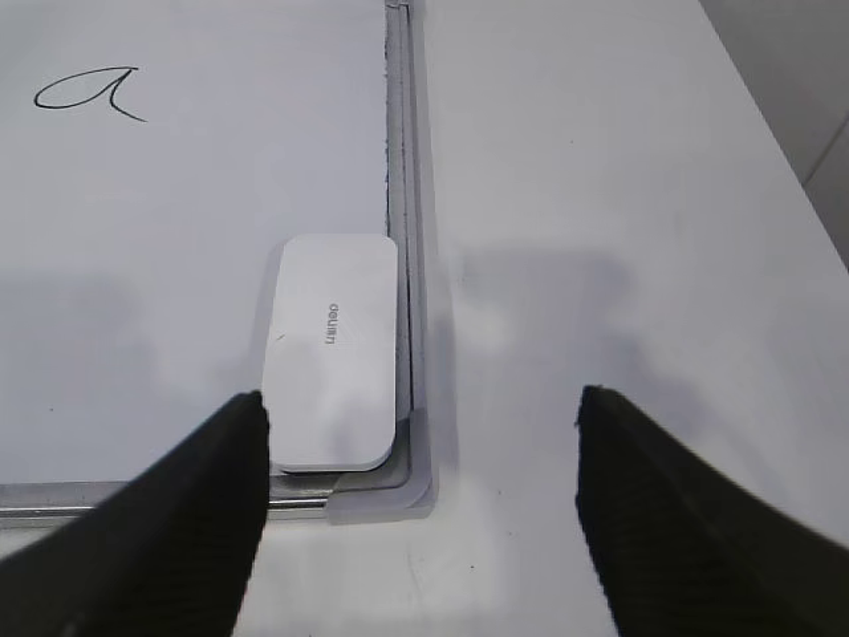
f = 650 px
The approach-axis offset between the TCP and the white eraser located at (x=334, y=351) is 6.5 inches.
The arm's lateral step to align the jaws with the white eraser located at (x=334, y=351) is 1.5 inches left.
